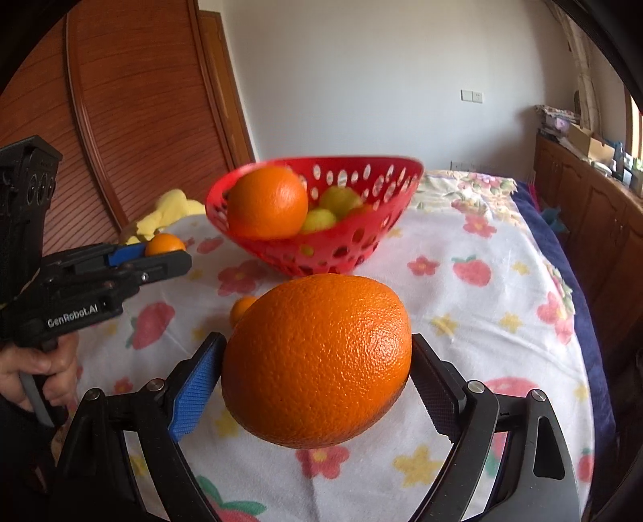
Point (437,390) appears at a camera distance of 74 millimetres.
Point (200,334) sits 233 millimetres from the camera.
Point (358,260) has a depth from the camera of 251 millimetres.
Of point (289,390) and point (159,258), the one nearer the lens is point (289,390).
